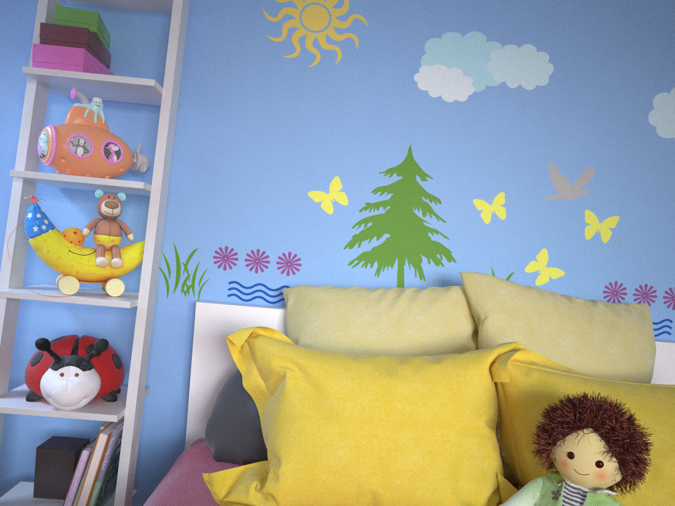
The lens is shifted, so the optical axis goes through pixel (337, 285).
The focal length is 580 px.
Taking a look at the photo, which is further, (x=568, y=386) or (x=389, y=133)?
(x=389, y=133)

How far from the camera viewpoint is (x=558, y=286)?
1.82 meters

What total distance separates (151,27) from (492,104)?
1.05 m

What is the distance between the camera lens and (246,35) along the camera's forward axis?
1.75 m

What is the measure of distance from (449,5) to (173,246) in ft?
3.63

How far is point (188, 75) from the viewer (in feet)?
5.73

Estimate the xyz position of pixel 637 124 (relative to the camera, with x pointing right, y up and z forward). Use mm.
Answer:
(924, 497, 1801)

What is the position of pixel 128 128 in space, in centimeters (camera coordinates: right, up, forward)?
(-63, 47, 175)

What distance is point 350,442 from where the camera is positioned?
1126 mm

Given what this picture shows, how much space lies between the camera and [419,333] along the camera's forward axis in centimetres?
148

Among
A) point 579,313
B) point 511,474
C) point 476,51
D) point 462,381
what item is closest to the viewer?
point 462,381

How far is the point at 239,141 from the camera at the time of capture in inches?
69.4

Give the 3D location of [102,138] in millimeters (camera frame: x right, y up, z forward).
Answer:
(-618, 387, 1534)

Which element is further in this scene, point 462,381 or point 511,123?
point 511,123

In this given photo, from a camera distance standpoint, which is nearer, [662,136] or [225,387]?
[225,387]

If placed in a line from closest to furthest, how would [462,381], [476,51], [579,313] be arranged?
[462,381]
[579,313]
[476,51]

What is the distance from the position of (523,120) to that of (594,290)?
0.57 m

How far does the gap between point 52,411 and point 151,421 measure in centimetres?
40

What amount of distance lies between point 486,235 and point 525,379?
2.23 feet

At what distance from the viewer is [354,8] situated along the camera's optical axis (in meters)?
1.75

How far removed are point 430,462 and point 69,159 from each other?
1149 mm

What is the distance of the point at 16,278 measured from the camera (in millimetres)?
1562

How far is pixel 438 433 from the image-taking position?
1138 mm
